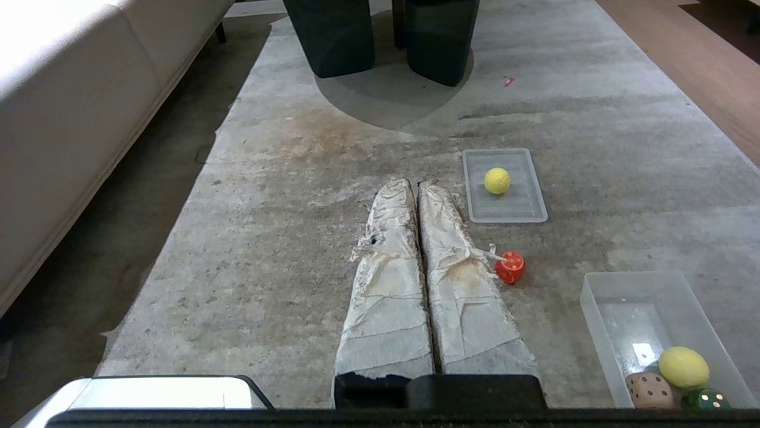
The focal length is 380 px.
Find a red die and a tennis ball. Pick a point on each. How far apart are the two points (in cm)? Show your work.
Red die: pixel (511, 268), depth ≈ 78.0 cm
Tennis ball: pixel (496, 181), depth ≈ 94.1 cm
Gap in the image plane ≈ 19.2 cm
Depth gap = 94.1 - 78.0 = 16.1 cm
Distance = sqrt(gap in the image plane^2 + depth gap^2) = sqrt(19.2^2 + 16.1^2) = 25.1 cm
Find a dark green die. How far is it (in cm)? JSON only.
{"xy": [705, 399], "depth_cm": 58.8}
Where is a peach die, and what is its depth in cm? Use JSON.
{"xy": [649, 391], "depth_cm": 60.7}
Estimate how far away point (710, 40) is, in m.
1.414
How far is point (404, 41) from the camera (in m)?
1.552
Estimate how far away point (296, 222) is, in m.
0.984
